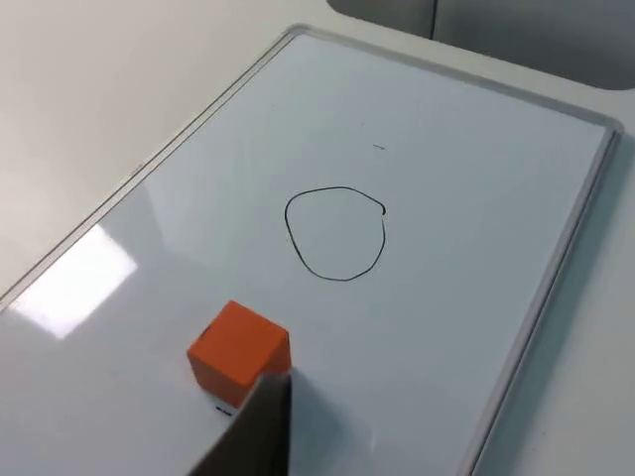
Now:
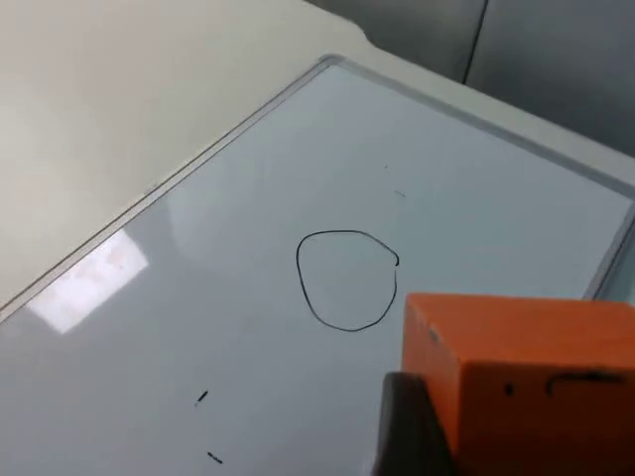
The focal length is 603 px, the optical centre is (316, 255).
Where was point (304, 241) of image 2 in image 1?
[291, 201]
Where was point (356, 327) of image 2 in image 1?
[352, 276]
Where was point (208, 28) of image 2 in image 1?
[174, 14]
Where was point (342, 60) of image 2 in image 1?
[309, 29]
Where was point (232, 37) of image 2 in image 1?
[198, 20]
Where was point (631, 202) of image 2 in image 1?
[604, 130]
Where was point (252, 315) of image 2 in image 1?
[248, 277]
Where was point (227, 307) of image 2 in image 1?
[223, 272]
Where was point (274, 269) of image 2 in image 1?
[264, 231]
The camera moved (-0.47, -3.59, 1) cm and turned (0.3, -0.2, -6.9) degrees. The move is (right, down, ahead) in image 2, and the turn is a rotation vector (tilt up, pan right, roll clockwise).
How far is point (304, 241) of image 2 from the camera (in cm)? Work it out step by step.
Match in image 1: (291, 201)
Lens distortion: small
Corrected for the turn = (291, 201) rotated by (-0.3, 0.2, 6.9) degrees = (300, 202)
Shift in y = 202 - 241 = -39 px
Pixels from centre = 202 - 255 = -53 px
Depth = (focal length * move down - pixels from centre * move ahead) / shift = (603 * (-3.59) - (-53) * 1) / (-39) = (-2164.77 - (-53)) / (-39) = -2111.77 / (-39) = 54.1 cm
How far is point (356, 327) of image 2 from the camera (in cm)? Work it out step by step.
Match in image 1: (352, 276)
Lens distortion: small
Corrected for the turn = (352, 276) rotated by (-0.3, 0.2, 6.9) degrees = (351, 283)
Shift in y = 283 - 327 = -44 px
Pixels from centre = 283 - 255 = 28 px
Depth = (focal length * move down - pixels from centre * move ahead) / shift = (603 * (-3.59) - 28 * 1) / (-44) = (-2164.77 - 28) / (-44) = -2192.77 / (-44) = 49.8 cm
